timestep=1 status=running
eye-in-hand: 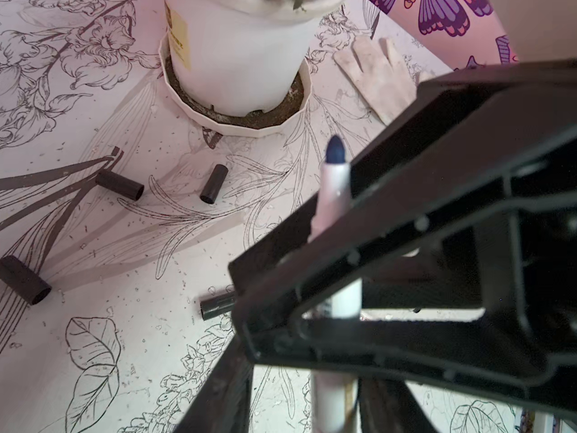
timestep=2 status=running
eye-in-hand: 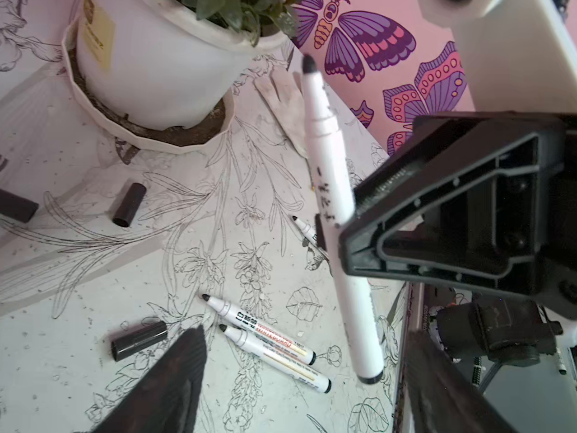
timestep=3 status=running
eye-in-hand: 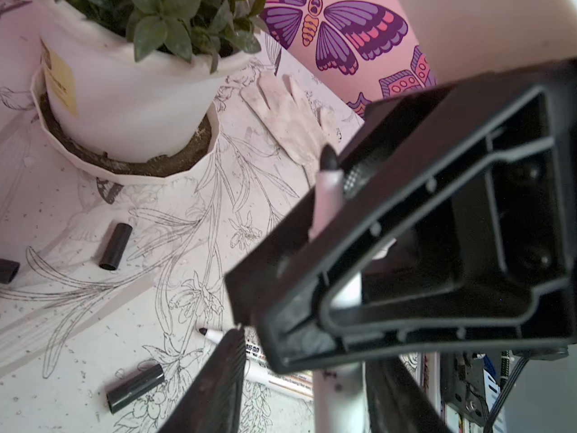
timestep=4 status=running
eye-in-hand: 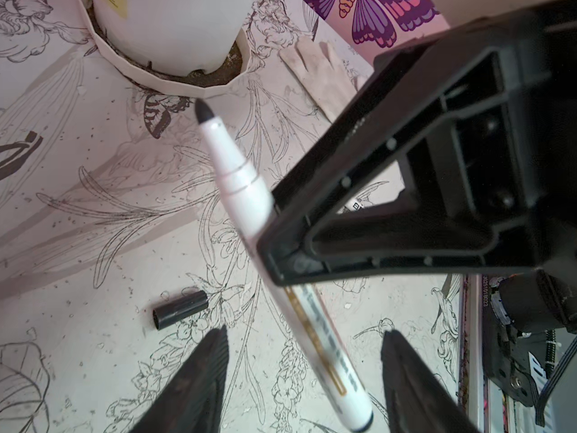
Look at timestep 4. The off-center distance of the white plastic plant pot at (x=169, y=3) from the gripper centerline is 10.3 cm left.
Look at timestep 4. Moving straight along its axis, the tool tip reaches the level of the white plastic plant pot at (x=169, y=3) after 21.2 cm.
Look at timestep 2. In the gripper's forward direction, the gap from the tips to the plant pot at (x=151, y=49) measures 17.8 cm.
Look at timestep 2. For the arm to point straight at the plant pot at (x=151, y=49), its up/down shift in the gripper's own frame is 6.3 cm up.
